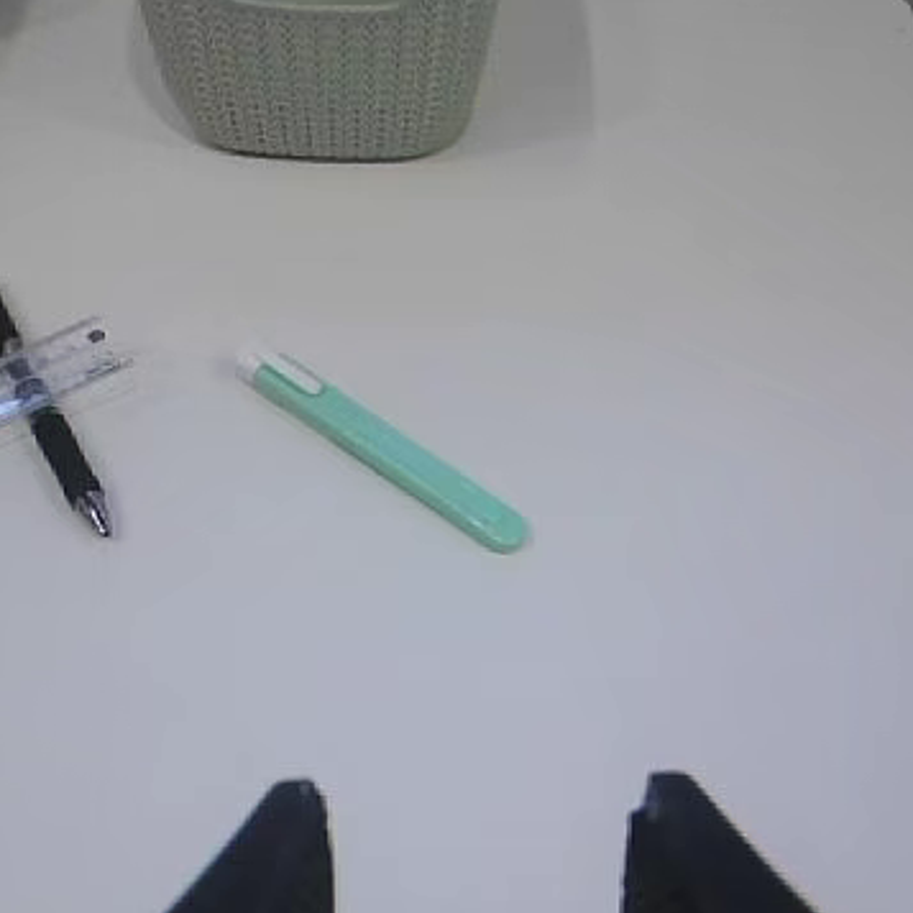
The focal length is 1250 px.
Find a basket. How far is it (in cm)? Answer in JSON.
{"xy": [308, 72], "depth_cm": 50.4}
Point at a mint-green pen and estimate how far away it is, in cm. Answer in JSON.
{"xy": [272, 374], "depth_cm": 45.0}
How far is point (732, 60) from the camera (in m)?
0.62
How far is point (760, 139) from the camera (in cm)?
58.0
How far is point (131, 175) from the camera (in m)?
0.53
